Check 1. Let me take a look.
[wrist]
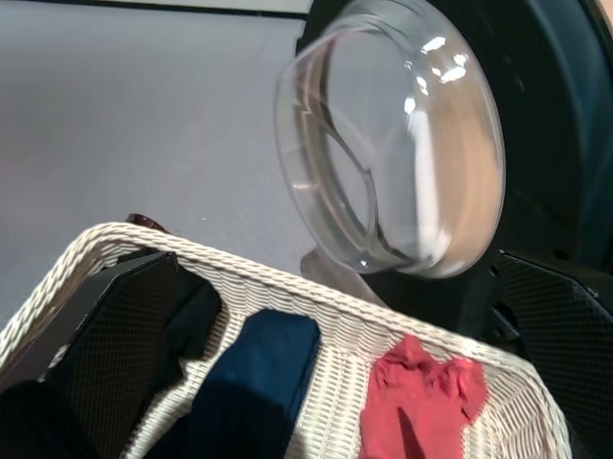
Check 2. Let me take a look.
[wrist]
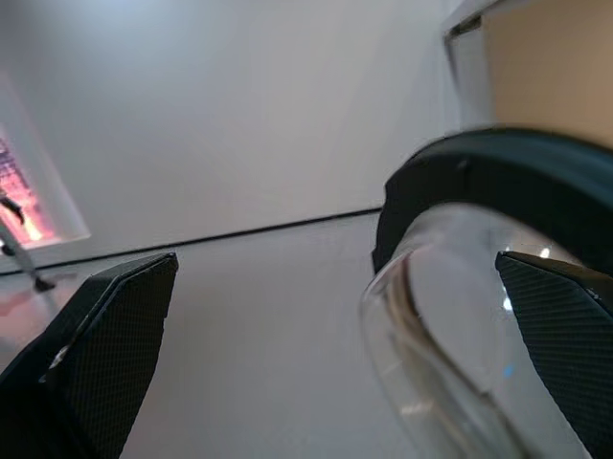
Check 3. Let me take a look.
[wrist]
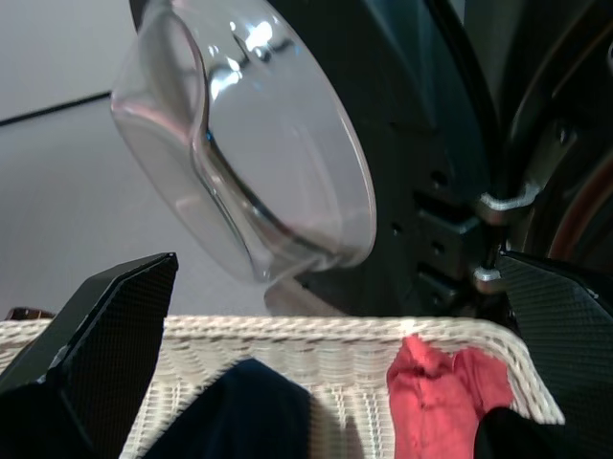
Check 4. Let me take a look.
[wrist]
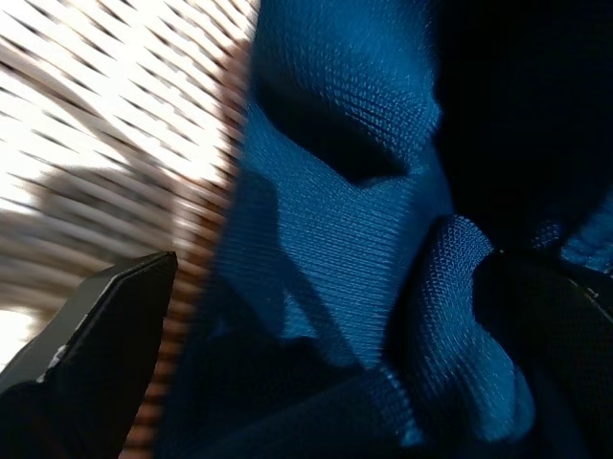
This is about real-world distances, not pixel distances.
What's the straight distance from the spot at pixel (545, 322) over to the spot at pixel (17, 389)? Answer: 10.1cm
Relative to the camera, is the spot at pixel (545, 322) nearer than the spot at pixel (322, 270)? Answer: yep
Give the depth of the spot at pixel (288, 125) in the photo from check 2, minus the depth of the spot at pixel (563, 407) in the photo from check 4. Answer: 164.6cm
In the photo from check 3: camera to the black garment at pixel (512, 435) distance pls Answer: 6.1cm
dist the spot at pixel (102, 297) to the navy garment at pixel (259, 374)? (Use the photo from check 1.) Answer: 25.2cm
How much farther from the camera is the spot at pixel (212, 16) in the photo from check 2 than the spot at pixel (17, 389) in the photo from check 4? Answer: 149.0cm
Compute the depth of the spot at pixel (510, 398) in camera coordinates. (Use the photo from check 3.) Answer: 23.6cm
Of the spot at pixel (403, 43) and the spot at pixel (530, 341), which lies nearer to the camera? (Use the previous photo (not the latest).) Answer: the spot at pixel (530, 341)
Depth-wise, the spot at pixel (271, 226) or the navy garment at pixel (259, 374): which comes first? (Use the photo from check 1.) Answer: the navy garment at pixel (259, 374)
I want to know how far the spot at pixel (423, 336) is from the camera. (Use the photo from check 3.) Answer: 26.1cm
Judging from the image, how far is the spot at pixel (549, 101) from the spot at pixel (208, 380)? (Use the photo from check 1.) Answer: 31.3cm
